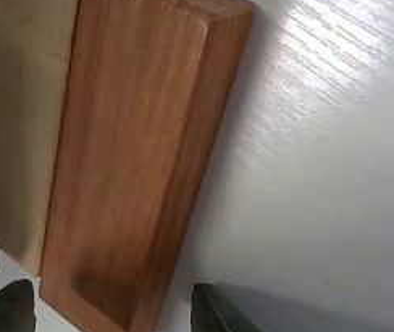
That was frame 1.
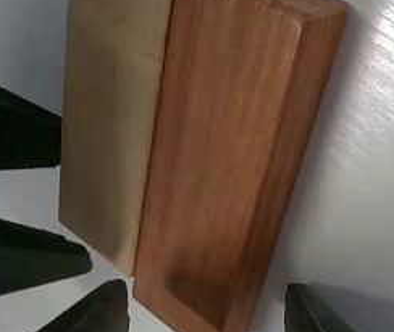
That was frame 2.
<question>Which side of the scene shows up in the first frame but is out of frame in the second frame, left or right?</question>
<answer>right</answer>
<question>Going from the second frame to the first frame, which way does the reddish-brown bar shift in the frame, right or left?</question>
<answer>left</answer>
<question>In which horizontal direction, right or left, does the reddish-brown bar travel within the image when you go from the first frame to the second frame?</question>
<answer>right</answer>
